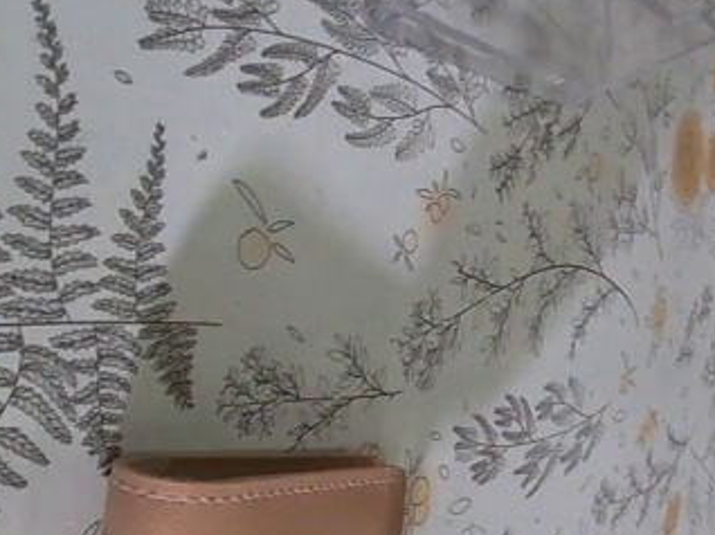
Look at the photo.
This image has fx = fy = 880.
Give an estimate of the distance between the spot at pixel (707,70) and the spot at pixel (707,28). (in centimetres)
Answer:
Close to 1.8 cm.
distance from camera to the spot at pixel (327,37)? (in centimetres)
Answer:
About 18.2 cm.
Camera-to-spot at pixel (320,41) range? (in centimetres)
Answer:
Approximately 18.1 cm.
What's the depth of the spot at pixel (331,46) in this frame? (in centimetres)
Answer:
18.3 cm, roughly.
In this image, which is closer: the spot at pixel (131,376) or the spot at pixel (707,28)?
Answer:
It's the spot at pixel (131,376).
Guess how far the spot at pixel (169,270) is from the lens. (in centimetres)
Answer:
It's roughly 15.3 cm from the lens.
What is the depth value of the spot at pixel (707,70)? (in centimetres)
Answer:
It's about 37.8 cm away.
